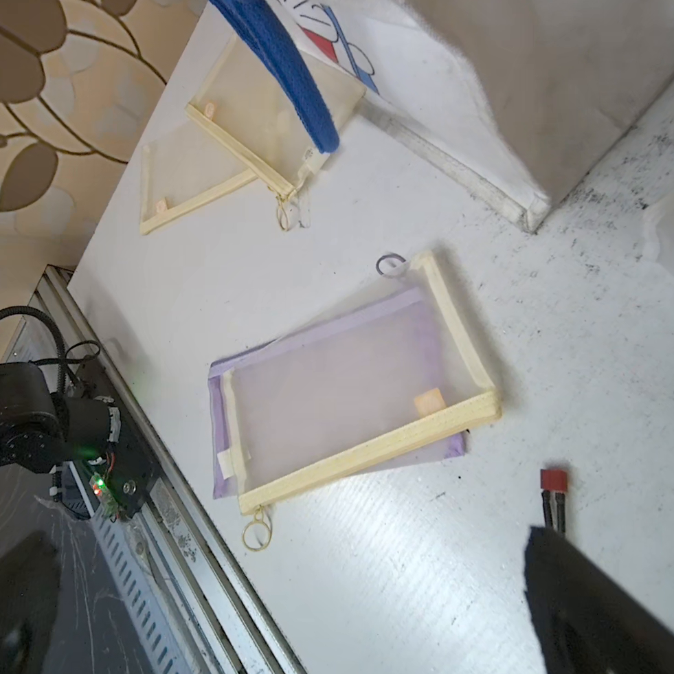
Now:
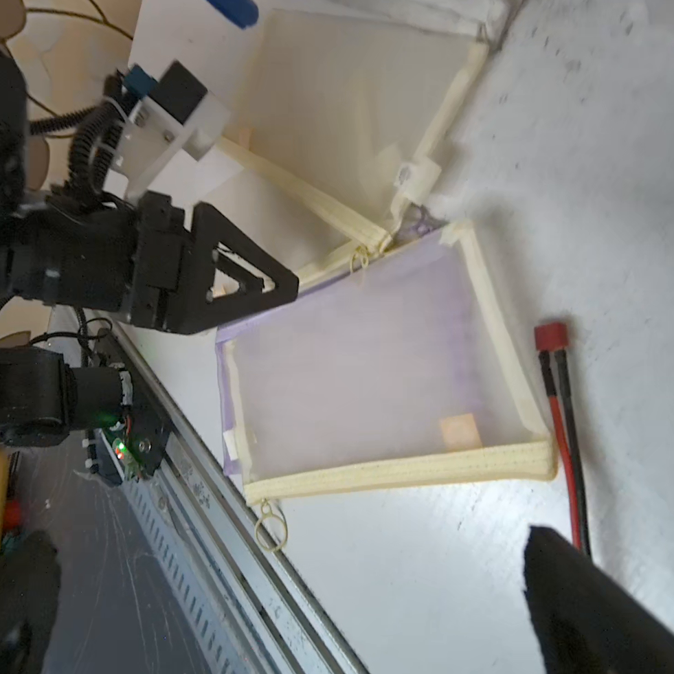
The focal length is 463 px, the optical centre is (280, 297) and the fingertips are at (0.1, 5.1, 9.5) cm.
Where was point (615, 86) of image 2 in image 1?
[624, 296]
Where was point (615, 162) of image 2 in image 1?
[618, 355]
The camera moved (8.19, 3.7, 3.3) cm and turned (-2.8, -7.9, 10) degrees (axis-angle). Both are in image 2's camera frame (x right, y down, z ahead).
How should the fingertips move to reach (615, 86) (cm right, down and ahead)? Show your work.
In image 1: (624, 296)
Lens distortion: small
Without the rotation = (624, 296) rotated by (2.8, 7.9, -10) degrees = (728, 198)
Parallax in x = 728 - 615 = 113 px
Pixels from centre = 728 - 280 = 448 px
Depth = (focal length * move right - pixels from centre * move ahead) / parallax = (463 * 8.19 - 448 * 3.3) / 113 = (3791.97 - 1478.4) / 113 = 2313.57 / 113 = 20.5 cm
Right of the camera ≈ 14.9 cm
Down from the camera ≈ -8.7 cm
From the fingertips = (right, down, depth) - fingertips = (14.9, -8.7, 20.5) - (0.1, 5.1, 9.5) = (14.8, -13.8, 11.0) cm
Between the fingers? no
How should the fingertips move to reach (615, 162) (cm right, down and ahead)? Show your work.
In image 1: (618, 355)
Lens distortion: small
Without the rotation = (618, 355) rotated by (2.8, 7.9, -10) degrees = (730, 265)
Parallax in x = 730 - 615 = 115 px
Pixels from centre = 730 - 280 = 450 px
Depth = (focal length * move right - pixels from centre * move ahead) / parallax = (463 * 8.19 - 450 * 3.3) / 115 = (3791.97 - 1485) / 115 = 2306.97 / 115 = 20.1 cm
Right of the camera ≈ 14.6 cm
Down from the camera ≈ -5.5 cm
From the fingertips = (right, down, depth) - fingertips = (14.6, -5.5, 20.1) - (0.1, 5.1, 9.5) = (14.5, -10.6, 10.6) cm
Between the fingers? no
